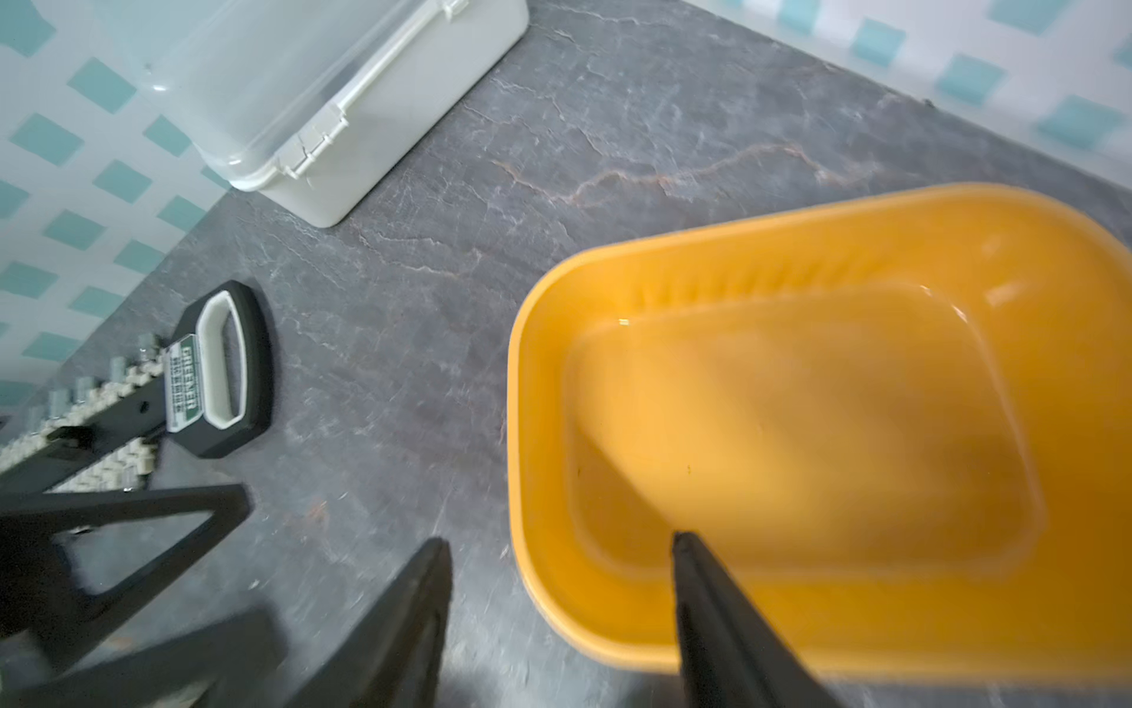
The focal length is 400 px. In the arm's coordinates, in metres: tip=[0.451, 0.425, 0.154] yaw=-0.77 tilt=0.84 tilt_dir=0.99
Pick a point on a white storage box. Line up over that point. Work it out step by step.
White storage box: at (304, 89)
Where the gripper would land: (611, 530)
Error right in the picture ≈ -0.187 m
Error up in the picture ≈ 0.255 m
Picture right, in the arm's axes = (cos(yaw), sin(yaw)) = (cos(-0.77), sin(-0.77)) = (0.718, -0.696)
Picture up, in the arm's axes = (-sin(yaw), cos(yaw)) = (0.696, 0.718)
Move = error right × picture right + error up × picture up = -0.187 × (0.718, -0.696) + 0.255 × (0.696, 0.718) = (0.043, 0.313) m
New position = tip + move = (0.451, 0.425) + (0.043, 0.313) = (0.494, 0.738) m
Length of the move = √(0.043² + 0.313²) = 0.316 m
Lined up already (within 0.02 m)? 0.316 ≥ 0.02, so no
